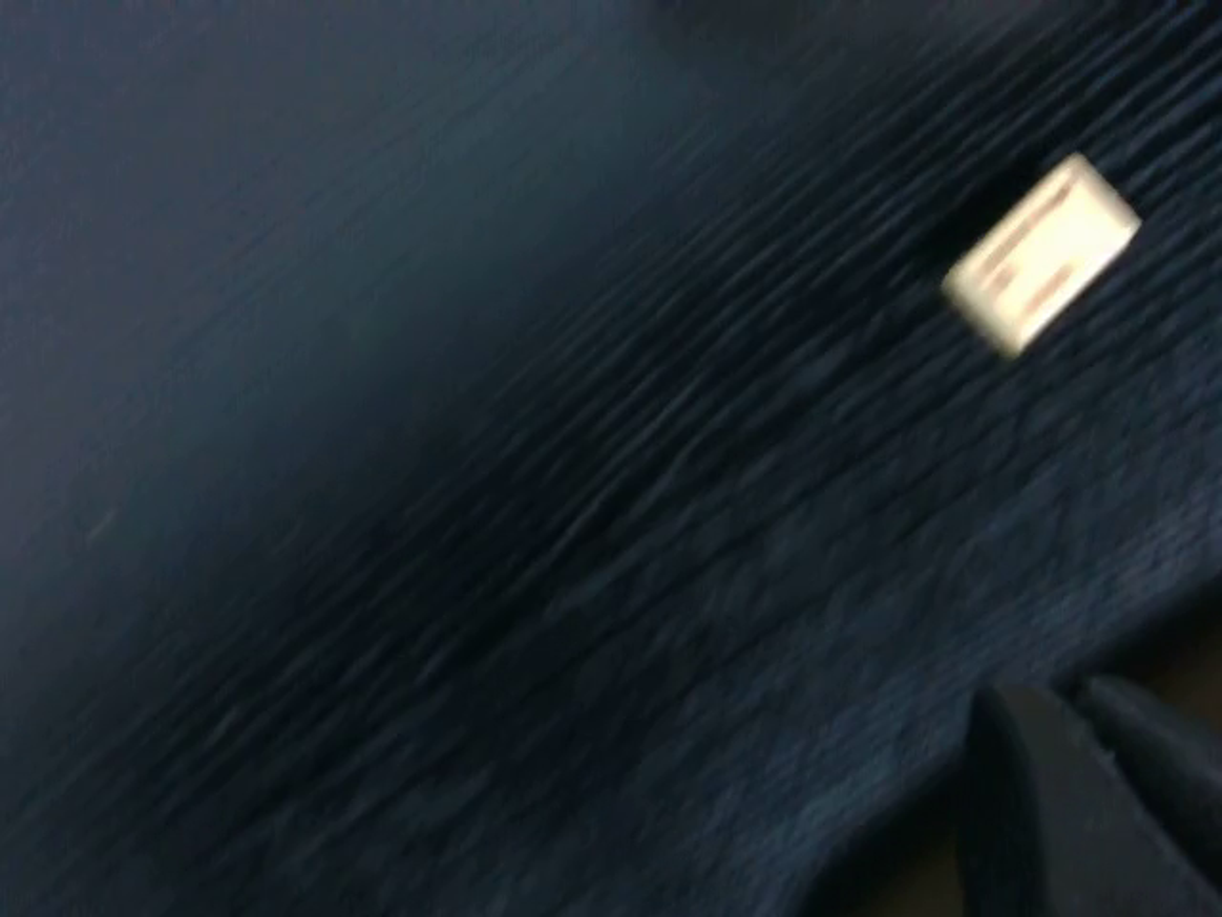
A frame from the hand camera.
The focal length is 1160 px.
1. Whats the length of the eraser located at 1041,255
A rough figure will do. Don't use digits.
Thirty-nine millimetres.
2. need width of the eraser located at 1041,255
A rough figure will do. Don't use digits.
Twenty-two millimetres.
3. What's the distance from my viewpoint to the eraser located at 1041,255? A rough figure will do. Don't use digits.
Two hundred thirty-six millimetres.
